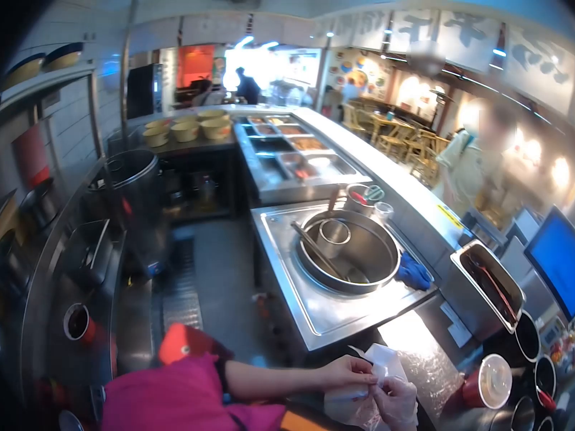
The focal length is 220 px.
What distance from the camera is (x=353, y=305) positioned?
673mm

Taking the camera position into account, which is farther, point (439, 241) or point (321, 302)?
point (439, 241)

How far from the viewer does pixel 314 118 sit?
75.01 inches

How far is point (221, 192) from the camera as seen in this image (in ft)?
6.115

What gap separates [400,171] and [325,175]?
488 millimetres

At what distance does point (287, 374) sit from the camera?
0.266 metres

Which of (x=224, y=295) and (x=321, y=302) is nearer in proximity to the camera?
(x=321, y=302)

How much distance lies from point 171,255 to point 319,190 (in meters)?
1.237

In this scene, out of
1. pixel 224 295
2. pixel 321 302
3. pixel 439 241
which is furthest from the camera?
pixel 224 295

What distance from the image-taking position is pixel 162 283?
1.438 metres

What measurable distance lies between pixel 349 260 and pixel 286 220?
0.366m

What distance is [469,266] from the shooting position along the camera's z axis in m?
0.538

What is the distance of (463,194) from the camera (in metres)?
1.086

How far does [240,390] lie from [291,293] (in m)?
0.425

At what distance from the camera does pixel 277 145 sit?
4.780ft

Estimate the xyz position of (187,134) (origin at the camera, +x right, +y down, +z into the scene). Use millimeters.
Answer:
(-837, -676, 1608)

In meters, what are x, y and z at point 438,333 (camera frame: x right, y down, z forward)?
(0.425, 0.334, 0.448)

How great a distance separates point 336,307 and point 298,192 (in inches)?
25.36

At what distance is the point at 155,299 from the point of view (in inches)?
53.90

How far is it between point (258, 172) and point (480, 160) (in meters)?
1.412

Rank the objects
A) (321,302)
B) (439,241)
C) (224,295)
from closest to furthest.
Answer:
1. (321,302)
2. (439,241)
3. (224,295)

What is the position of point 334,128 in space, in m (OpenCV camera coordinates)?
(0.380, -0.733, 1.718)
